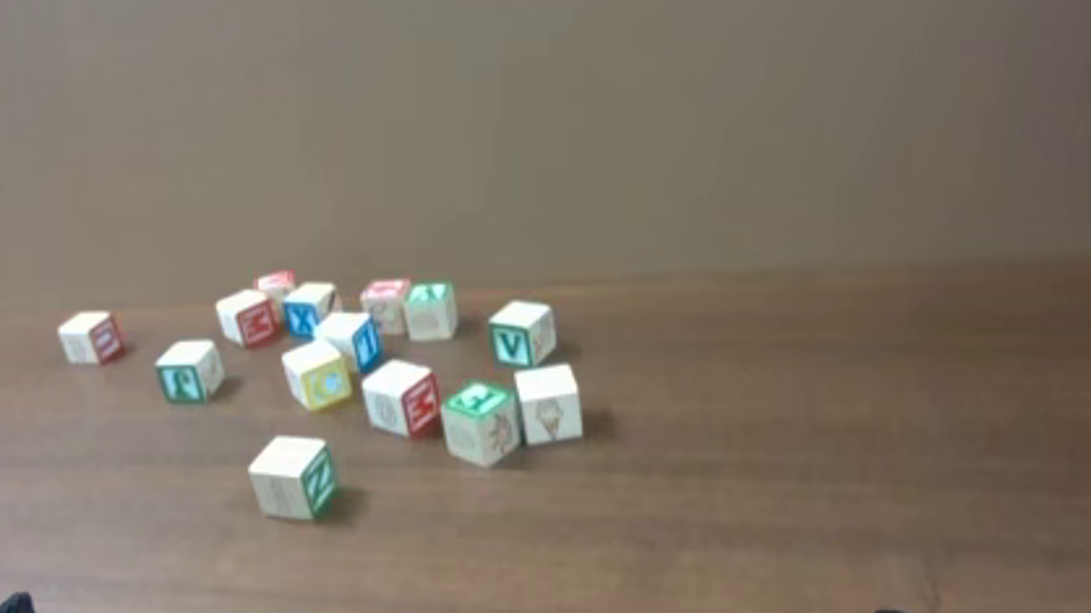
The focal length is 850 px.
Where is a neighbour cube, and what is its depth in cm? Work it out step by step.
Location: (314, 366)
Opposite edges: (307, 344), (328, 406)
Apparent size = √((328 - 307)² + (406 - 344)²) = 65 px
Physical size ≈ 4.0 cm
Distance from the camera = focal length × physical size / apparent size = 850 × 4.0 / 65 = 52.3 cm
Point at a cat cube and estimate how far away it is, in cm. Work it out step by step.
Location: (476, 416)
Opposite edges: (480, 382), (480, 463)
Apparent size = 463 - 382 = 81 px
Physical size ≈ 4.2 cm
Distance from the camera = focal length × physical size / apparent size = 850 × 4.2 / 81 = 44.1 cm
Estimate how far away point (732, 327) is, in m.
0.526
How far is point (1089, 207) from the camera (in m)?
0.522
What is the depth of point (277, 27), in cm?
59.7
